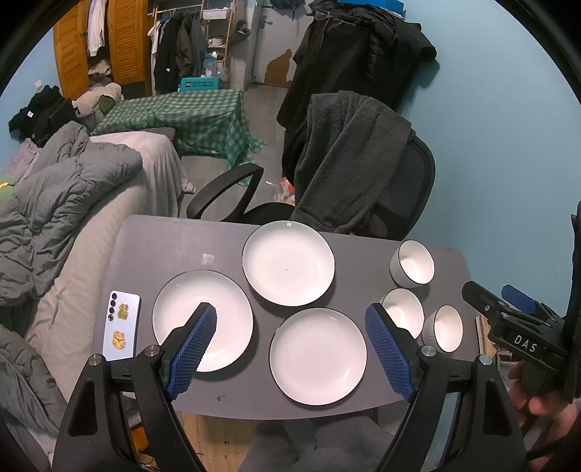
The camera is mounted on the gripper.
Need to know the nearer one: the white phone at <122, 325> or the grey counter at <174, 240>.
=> the white phone
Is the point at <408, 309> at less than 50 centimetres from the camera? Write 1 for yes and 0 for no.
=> 1
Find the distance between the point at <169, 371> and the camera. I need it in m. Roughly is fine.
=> about 0.06 metres
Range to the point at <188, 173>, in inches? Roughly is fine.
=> about 51 inches
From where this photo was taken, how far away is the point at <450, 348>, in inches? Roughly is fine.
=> about 14 inches
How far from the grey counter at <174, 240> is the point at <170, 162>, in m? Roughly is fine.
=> about 0.81 metres
